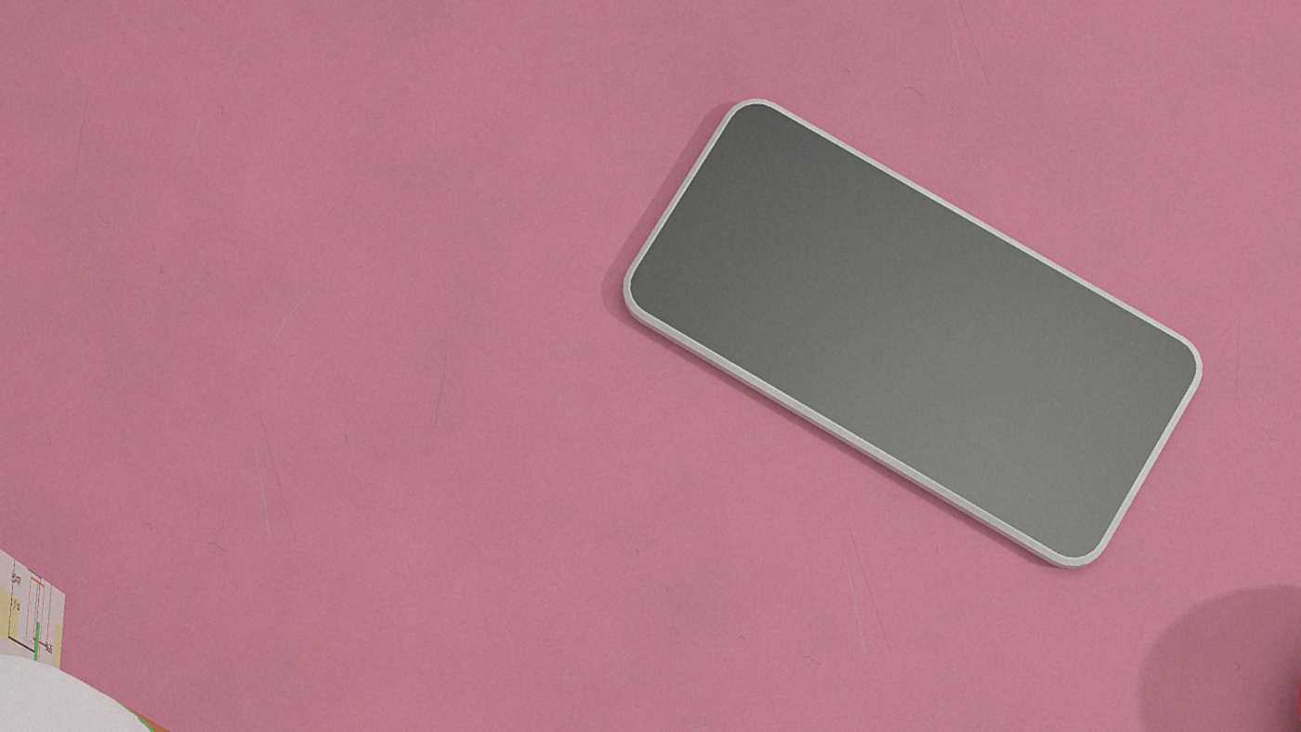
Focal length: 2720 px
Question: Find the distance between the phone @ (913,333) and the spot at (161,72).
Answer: 23.1 cm

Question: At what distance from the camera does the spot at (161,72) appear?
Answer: 79.2 cm

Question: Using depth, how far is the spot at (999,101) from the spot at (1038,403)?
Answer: 9.2 cm

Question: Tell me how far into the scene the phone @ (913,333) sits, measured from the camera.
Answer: 76.5 cm

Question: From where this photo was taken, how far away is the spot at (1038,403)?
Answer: 76.0 cm

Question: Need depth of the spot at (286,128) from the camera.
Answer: 78.8 cm

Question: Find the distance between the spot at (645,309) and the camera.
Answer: 76.7 cm

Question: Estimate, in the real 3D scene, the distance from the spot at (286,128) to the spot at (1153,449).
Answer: 26.4 cm

